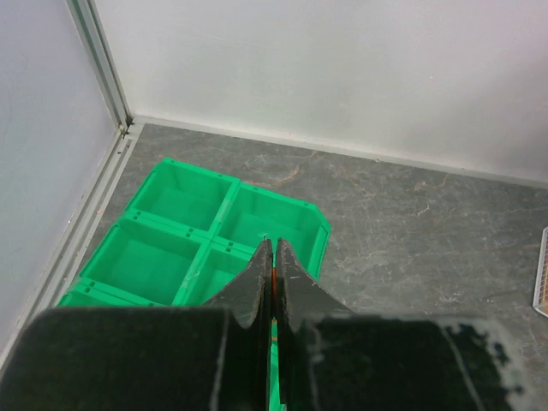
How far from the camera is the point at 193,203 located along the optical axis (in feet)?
2.047

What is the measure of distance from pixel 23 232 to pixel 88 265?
11.8 centimetres

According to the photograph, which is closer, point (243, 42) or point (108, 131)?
point (243, 42)

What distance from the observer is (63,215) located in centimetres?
60.3

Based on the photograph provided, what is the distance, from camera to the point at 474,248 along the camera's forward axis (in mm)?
648

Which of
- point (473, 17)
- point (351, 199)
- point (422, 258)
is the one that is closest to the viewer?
point (473, 17)

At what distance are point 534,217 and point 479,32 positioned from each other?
417mm

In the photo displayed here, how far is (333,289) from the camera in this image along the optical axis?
569 mm

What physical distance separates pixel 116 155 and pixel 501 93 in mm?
761

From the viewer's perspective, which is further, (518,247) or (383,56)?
(518,247)

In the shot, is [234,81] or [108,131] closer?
[234,81]

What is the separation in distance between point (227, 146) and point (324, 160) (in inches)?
8.25

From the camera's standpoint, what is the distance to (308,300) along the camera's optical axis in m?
0.084

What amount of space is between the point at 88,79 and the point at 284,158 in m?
0.402

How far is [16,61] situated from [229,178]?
332 millimetres

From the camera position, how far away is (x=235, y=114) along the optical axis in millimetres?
722

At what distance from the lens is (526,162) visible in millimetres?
741

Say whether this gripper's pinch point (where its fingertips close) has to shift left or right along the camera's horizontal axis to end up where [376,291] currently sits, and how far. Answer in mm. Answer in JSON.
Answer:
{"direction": "right", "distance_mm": 169}

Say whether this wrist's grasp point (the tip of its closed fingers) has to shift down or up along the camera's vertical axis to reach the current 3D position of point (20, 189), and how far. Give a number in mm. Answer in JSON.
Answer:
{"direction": "up", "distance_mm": 44}

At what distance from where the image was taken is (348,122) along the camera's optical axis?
70.8 cm

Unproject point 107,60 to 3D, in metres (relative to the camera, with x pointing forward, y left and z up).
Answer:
(0.630, 0.326, 0.277)

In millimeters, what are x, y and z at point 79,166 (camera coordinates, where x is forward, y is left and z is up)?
(631, 379, 75)

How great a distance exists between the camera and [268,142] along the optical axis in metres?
0.737

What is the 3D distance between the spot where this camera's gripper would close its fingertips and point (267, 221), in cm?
47.5

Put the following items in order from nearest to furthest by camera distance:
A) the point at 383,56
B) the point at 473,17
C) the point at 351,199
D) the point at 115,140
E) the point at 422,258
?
the point at 473,17 → the point at 383,56 → the point at 422,258 → the point at 351,199 → the point at 115,140

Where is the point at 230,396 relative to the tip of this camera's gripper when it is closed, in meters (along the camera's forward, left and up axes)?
(-0.107, 0.004, -0.005)

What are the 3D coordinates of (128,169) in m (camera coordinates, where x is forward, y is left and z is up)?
(0.657, 0.298, 0.073)
